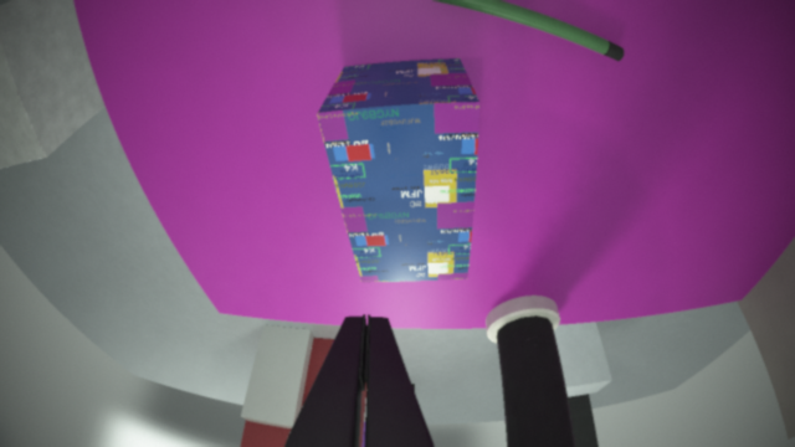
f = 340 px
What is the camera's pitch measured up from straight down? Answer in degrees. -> approx. 44°
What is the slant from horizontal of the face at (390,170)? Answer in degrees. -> approx. 0°
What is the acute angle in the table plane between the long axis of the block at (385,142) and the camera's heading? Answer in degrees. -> approx. 8°
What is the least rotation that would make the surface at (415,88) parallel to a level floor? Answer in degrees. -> approx. 90°
